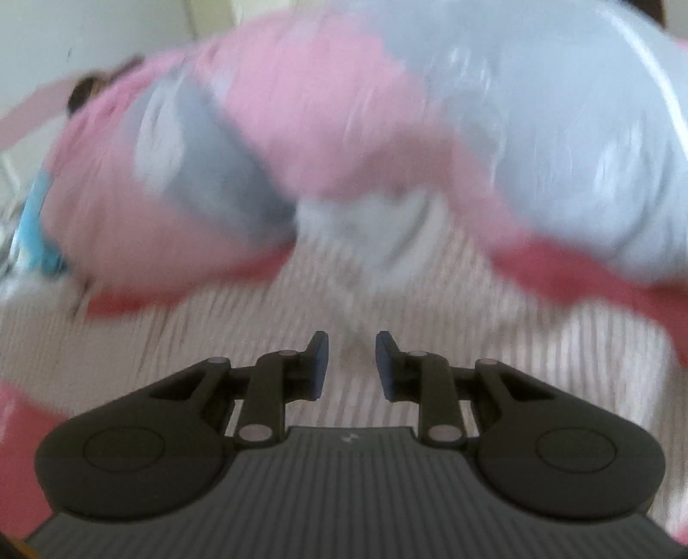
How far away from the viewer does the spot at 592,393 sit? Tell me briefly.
Roughly 155mm from the viewpoint.

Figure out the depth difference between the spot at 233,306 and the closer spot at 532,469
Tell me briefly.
By about 249mm.

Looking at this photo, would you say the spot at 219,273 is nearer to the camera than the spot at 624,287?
nope

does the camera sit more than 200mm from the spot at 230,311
yep

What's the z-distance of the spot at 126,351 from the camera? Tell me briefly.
Close to 273mm.

